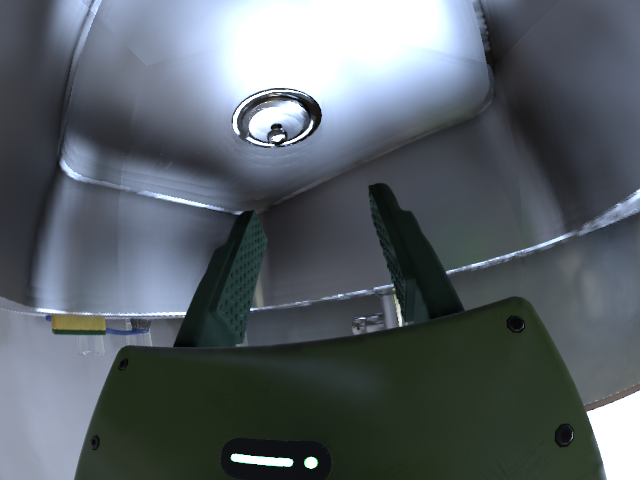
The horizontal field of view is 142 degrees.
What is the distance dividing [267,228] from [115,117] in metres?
0.308

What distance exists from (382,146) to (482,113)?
13.7 cm

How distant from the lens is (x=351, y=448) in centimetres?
3.0

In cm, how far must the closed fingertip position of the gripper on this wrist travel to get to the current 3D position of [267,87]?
13.0

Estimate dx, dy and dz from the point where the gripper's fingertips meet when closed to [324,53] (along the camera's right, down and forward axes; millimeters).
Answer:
(7, -128, 21)

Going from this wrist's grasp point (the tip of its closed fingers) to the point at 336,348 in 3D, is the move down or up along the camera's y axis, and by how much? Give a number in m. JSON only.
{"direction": "down", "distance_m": 0.039}

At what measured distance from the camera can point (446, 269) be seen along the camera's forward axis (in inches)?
10.58

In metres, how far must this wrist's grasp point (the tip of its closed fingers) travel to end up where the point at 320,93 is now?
0.133

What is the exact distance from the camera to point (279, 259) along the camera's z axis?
16.65 inches

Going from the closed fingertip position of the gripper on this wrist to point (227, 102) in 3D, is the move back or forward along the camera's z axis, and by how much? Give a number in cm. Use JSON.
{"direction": "forward", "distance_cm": 5.4}

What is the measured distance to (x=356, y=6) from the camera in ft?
0.409

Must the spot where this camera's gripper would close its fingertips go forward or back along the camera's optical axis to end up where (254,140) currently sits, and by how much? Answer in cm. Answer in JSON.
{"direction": "forward", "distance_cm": 11.5}

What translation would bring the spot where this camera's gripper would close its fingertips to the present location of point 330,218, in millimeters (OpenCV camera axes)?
(18, -12, 222)

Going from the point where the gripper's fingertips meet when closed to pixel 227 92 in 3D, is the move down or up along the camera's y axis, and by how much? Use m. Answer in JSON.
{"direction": "up", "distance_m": 0.109}

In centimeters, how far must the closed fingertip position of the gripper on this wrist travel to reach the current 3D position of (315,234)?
23.7

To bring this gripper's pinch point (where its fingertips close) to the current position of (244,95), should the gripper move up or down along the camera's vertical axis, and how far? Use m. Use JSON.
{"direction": "up", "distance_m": 0.109}

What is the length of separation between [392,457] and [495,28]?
24.7 centimetres

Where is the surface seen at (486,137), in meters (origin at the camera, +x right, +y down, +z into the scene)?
(0.194, -0.120, 0.240)

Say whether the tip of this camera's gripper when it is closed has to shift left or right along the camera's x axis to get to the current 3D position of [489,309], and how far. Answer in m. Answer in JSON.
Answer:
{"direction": "right", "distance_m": 0.038}

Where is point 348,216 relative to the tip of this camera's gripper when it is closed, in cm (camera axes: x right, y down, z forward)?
(4.2, -1.4, 20.5)
